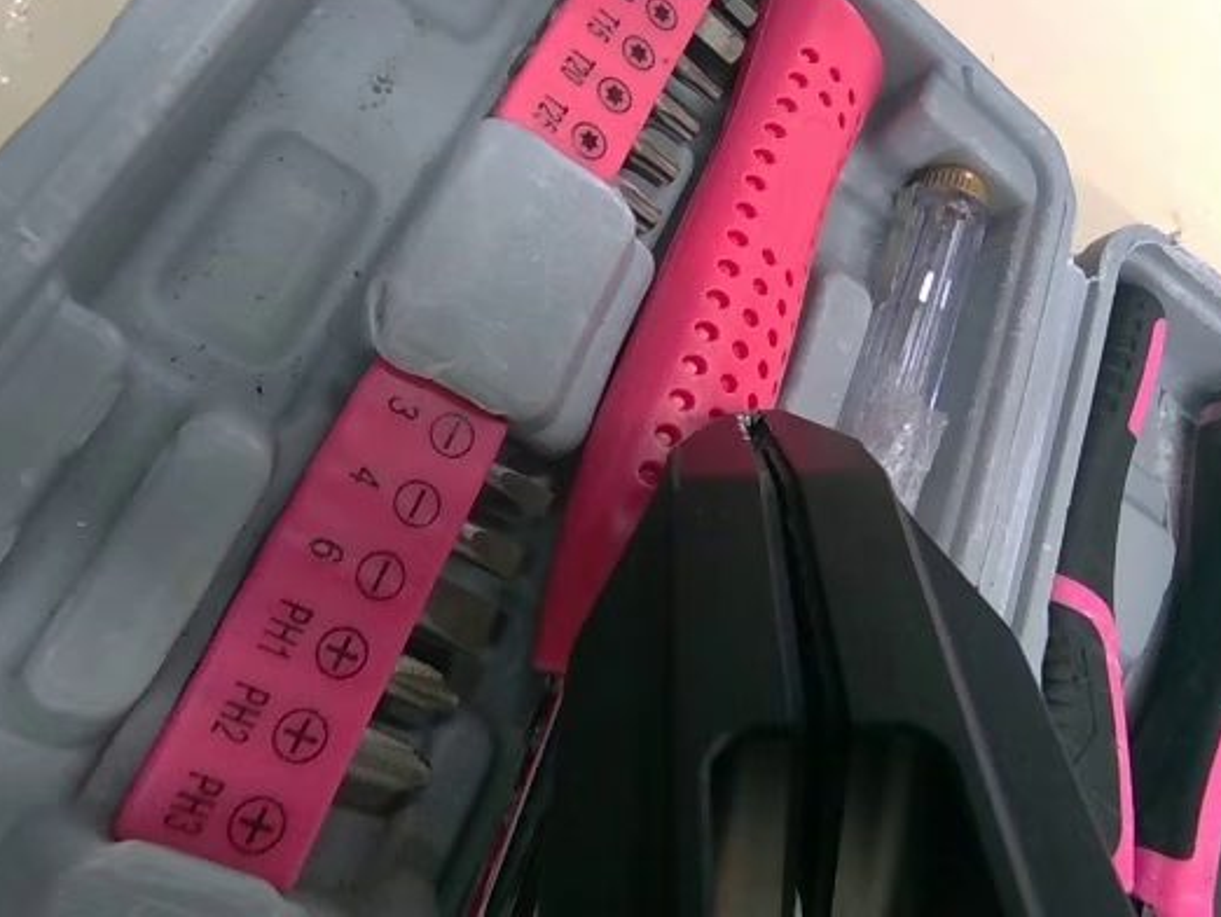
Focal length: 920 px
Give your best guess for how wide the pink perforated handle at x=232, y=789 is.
1.5 cm
